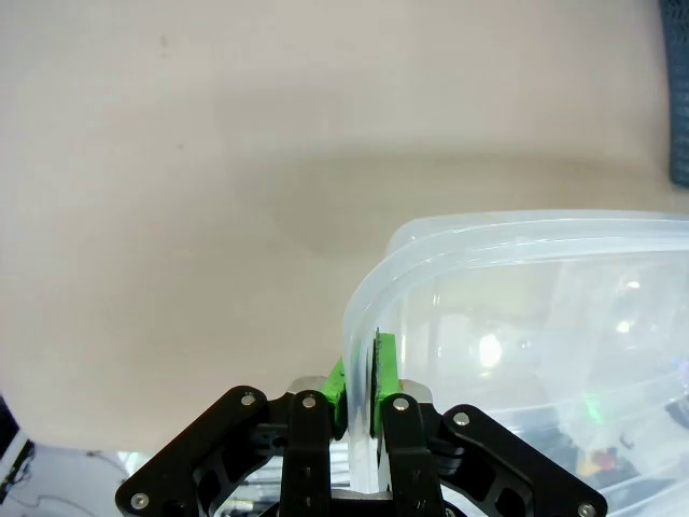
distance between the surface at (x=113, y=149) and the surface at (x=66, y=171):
5.5 cm
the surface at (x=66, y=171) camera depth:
27.8 cm
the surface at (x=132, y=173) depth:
29.0 cm
